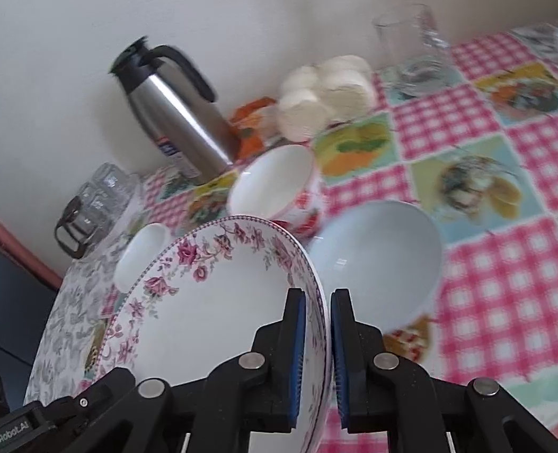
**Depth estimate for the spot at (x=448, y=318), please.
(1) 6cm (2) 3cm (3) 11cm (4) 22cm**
4

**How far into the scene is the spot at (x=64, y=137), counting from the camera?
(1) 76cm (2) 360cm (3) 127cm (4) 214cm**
1

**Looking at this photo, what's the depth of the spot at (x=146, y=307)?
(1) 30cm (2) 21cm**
2

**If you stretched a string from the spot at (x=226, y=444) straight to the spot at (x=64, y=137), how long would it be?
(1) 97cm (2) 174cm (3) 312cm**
1

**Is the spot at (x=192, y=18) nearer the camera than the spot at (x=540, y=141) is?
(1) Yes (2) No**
2

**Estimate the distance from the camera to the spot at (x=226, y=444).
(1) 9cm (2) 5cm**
2

